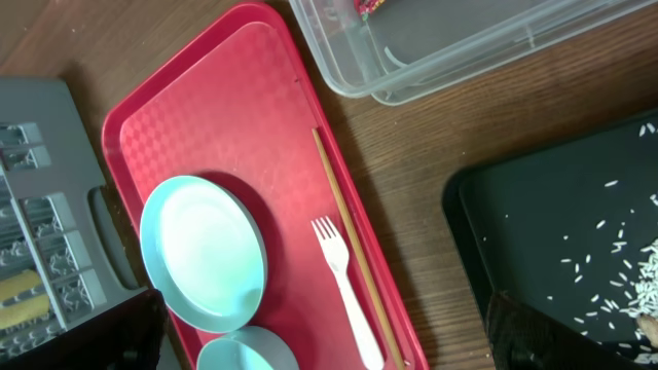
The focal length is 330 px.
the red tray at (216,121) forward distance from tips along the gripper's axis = 28 cm.
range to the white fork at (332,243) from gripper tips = 22 cm.
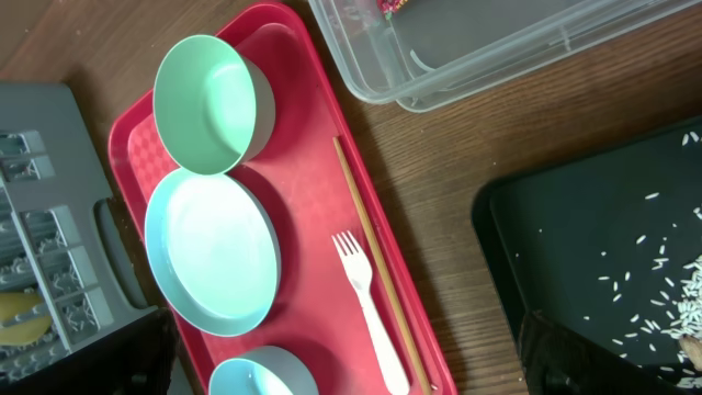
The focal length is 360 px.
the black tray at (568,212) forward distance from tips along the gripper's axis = 15 cm.
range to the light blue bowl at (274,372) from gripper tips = 28 cm.
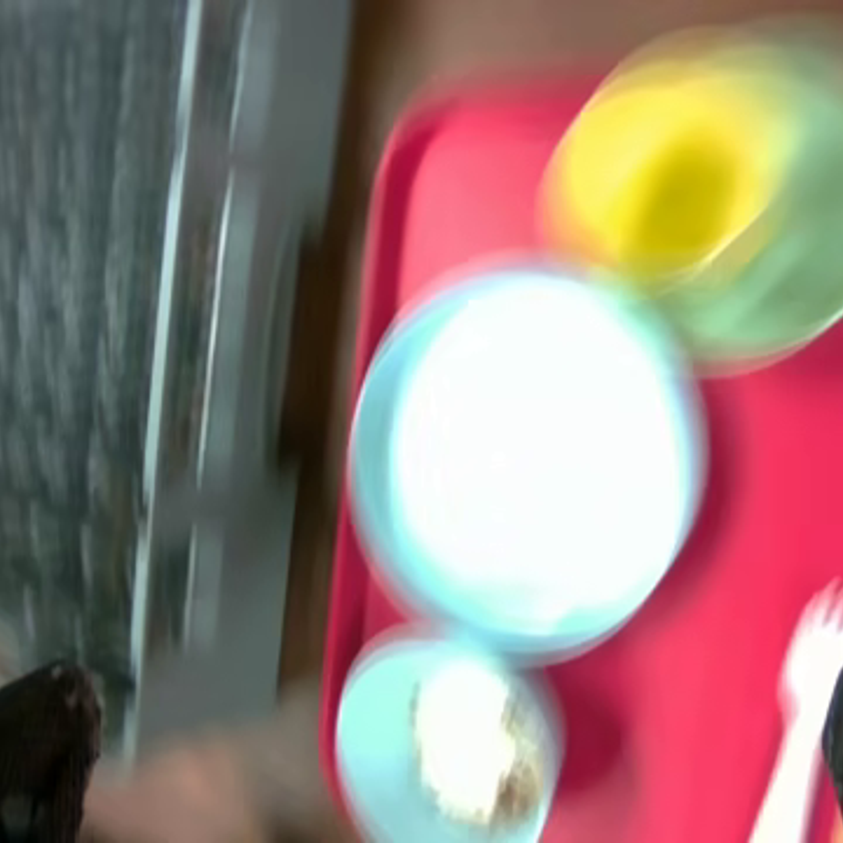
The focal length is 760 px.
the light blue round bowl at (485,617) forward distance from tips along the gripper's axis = 24 cm.
